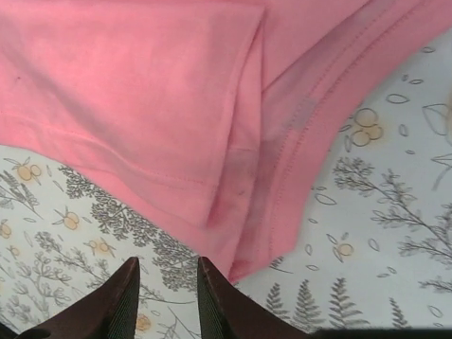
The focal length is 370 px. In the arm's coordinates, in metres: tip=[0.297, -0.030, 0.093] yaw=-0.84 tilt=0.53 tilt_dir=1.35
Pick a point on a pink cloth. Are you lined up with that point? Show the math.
Pink cloth: pixel (199, 99)
Where the gripper would land: (205, 207)
Gap right in the image ≈ -0.006 m
Gap up in the image ≈ 0.055 m
Image right, in the arm's axes = (cos(yaw), sin(yaw)) = (cos(-0.84), sin(-0.84)) = (0.667, -0.745)
Image up, in the arm's axes = (-sin(yaw), cos(yaw)) = (0.745, 0.667)
Move = gap right × image right + gap up × image up = -0.006 × (0.667, -0.745) + 0.055 × (0.745, 0.667) = (0.037, 0.041) m
Goal = tip + move = (0.297, -0.030) + (0.037, 0.041) = (0.334, 0.011) m
Length of the move = √(0.037² + 0.041²) = 0.055 m
Lined up (within 0.02 m)? 0.055 ≥ 0.02, so no
